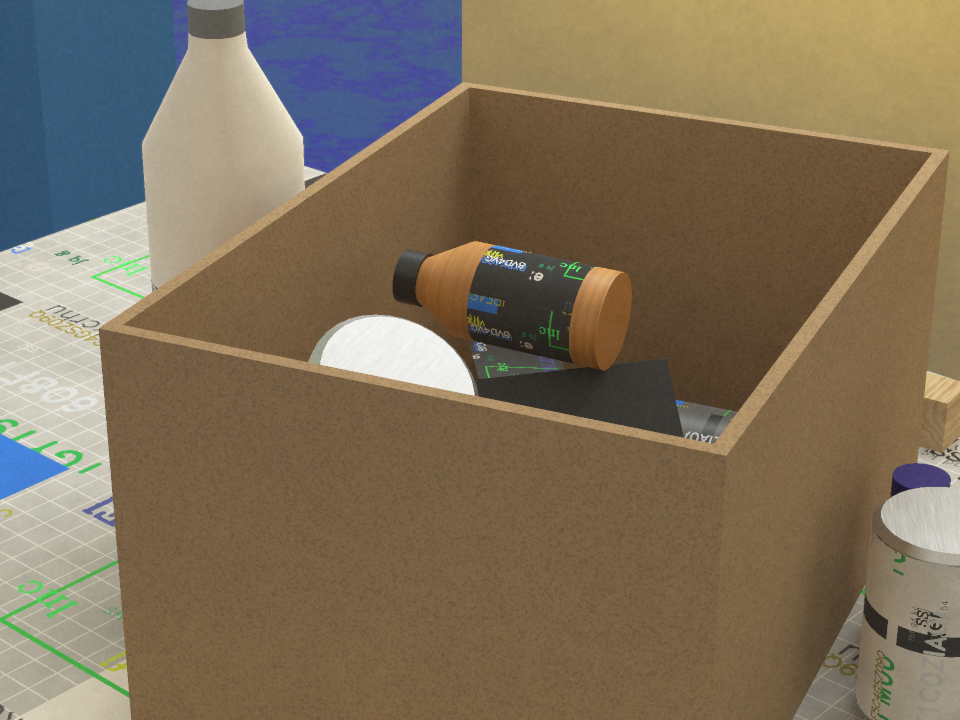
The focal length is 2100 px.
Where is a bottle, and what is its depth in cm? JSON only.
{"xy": [520, 301], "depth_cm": 110.1}
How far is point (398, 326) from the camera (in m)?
1.011
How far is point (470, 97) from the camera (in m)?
1.282
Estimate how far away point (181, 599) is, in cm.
100.4
